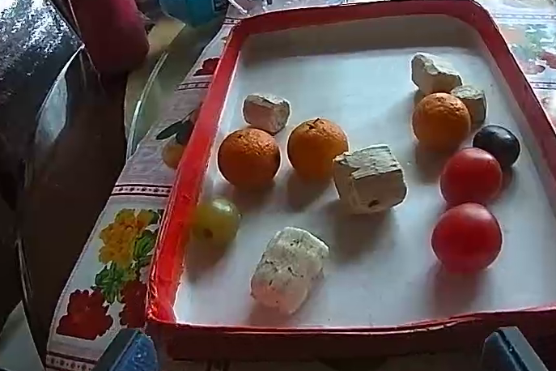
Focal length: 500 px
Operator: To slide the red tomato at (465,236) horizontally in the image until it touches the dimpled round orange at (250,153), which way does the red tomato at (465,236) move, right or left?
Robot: Left
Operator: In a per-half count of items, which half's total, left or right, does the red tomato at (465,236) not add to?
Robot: Left
